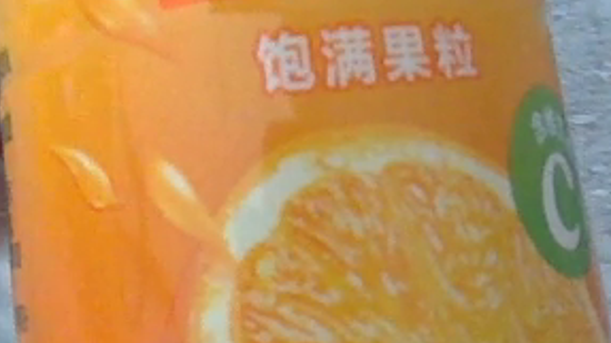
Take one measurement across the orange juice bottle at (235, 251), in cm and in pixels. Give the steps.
Real span: about 4.5 cm
Edges: (16, 282), (583, 202)
Span in pixels = sqrt((583 - 16)^2 + (282 - 202)^2) = 573 px
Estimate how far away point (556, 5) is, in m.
0.226
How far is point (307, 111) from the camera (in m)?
0.055
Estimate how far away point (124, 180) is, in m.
0.057
